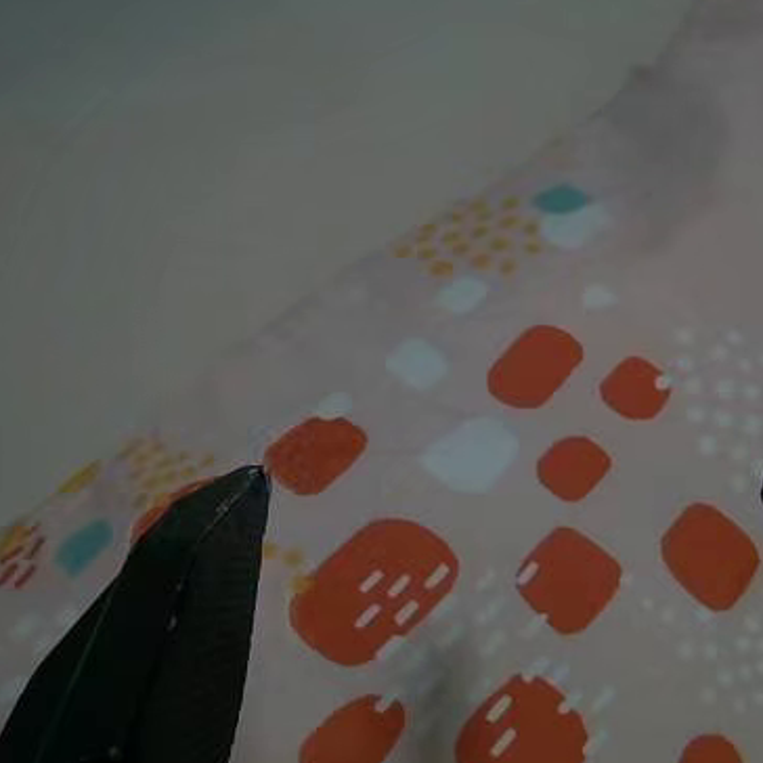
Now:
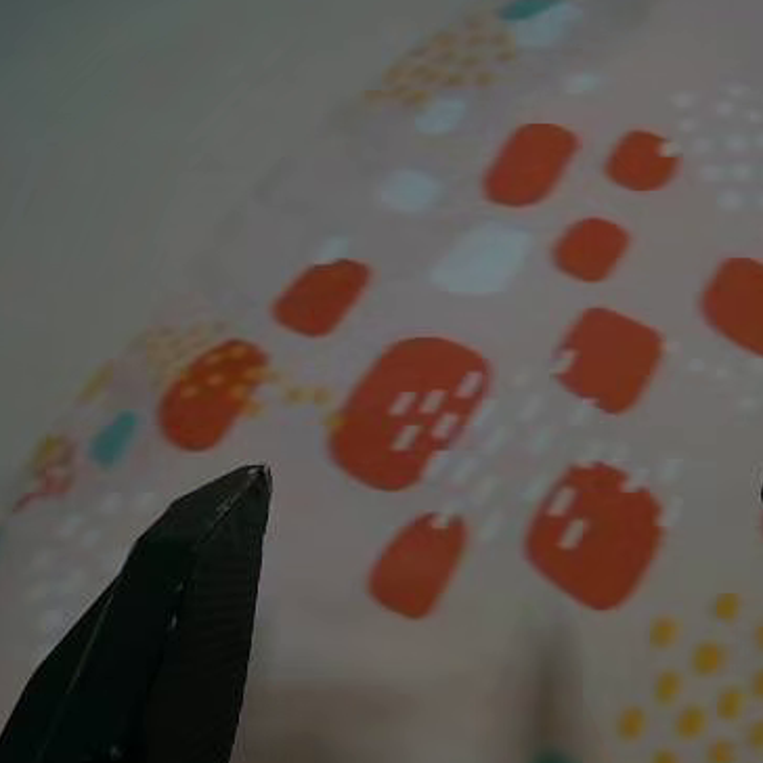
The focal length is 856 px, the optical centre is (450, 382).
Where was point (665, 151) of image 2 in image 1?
[658, 384]
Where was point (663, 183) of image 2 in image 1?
[650, 415]
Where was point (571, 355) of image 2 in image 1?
[535, 568]
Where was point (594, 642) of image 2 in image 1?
out of view
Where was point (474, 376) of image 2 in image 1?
[443, 569]
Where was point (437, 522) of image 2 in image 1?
[379, 706]
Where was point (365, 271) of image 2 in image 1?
[362, 438]
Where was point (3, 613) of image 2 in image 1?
out of view
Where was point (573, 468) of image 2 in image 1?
[516, 679]
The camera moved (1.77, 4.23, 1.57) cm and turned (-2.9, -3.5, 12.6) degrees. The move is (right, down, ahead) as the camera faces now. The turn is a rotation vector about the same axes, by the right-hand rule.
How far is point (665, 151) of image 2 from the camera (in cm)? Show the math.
Match in image 1: (658, 384)
Lens distortion: small
Corrected for the turn = (658, 384) rotated by (2.9, 3.5, -12.6) degrees = (705, 289)
Disparity in y = 289 − 151 = 138 px
Pixels from centre = 289 − 382 = -93 px
Depth = (focal length × move down − pixels from centre × move ahead) / disparity = (856 × 4.23 − (-93) × 1.57) / 138 = (3620.88 − (-146.01)) / 138 = 3766.89 / 138 = 27.3 cm
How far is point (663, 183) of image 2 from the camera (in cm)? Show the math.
Match in image 1: (650, 415)
Lens distortion: small
Corrected for the turn = (650, 415) rotated by (2.9, 3.5, -12.6) degrees = (703, 321)
Disparity in y = 321 − 183 = 138 px
Pixels from centre = 321 − 382 = -61 px
Depth = (focal length × move down − pixels from centre × move ahead) / disparity = (856 × 4.23 − (-61) × 1.57) / 138 = (3620.88 − (-95.77)) / 138 = 3716.65 / 138 = 26.9 cm
